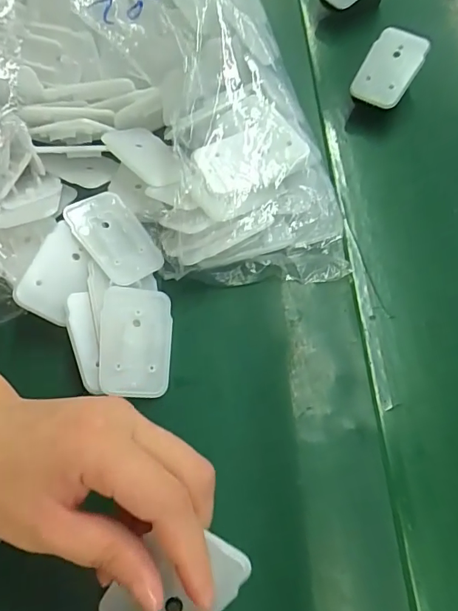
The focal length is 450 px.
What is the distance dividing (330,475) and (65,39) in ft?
1.157

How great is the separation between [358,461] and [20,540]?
174 millimetres

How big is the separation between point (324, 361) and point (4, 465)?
0.617ft

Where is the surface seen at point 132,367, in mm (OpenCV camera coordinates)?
(-60, 38, 280)

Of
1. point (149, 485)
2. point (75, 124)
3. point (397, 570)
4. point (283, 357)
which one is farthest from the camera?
point (75, 124)

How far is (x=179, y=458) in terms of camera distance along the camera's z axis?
184 millimetres

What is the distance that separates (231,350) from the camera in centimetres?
29.2

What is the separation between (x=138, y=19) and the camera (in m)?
0.339

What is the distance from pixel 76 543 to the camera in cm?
17.4

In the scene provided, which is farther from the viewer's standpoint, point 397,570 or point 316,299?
point 316,299

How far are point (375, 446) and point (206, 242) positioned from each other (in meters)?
0.162

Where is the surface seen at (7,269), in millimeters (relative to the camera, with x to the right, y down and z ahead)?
(-142, -23, 290)

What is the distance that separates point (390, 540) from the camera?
239mm

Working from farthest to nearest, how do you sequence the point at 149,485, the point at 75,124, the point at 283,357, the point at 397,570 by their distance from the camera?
1. the point at 75,124
2. the point at 283,357
3. the point at 397,570
4. the point at 149,485

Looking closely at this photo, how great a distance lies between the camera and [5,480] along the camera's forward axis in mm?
170

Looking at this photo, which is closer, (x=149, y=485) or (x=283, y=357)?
(x=149, y=485)

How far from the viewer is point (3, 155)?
0.315 meters

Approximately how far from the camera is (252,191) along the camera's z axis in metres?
0.303

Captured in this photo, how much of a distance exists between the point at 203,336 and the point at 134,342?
4.4 centimetres

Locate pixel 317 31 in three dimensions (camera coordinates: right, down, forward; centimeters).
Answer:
(8.8, -27.1, 45.0)

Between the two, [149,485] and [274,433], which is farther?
[274,433]

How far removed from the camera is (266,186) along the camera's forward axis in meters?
0.305

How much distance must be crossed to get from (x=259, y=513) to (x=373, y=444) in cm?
7.6
